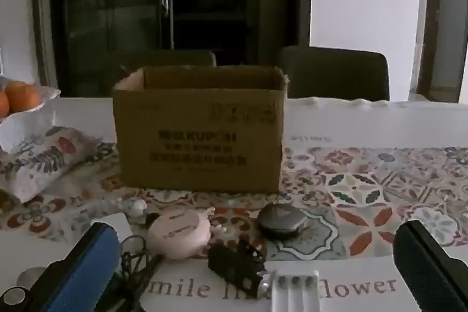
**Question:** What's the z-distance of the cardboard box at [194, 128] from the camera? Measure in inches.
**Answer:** 16.6 inches, roughly.

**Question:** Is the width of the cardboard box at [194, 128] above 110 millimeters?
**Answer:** yes

